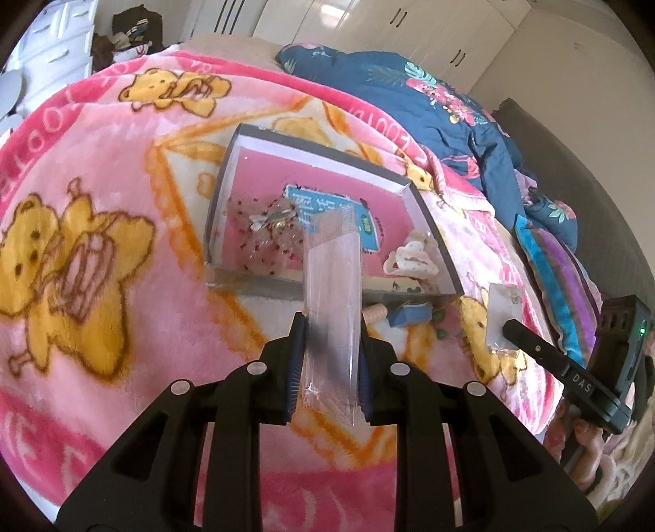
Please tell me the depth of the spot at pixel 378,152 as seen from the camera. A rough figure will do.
47 centimeters from the camera.
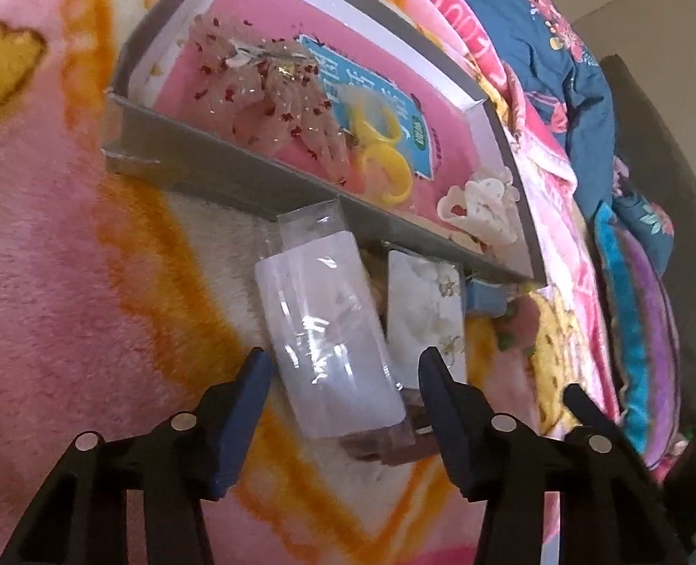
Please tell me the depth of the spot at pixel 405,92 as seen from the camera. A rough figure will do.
26 centimeters from the camera.
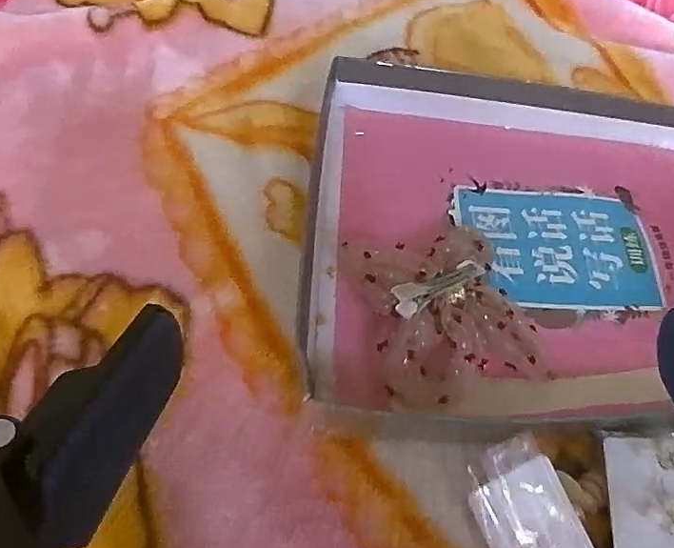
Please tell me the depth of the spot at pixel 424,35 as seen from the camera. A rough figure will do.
44 centimeters from the camera.
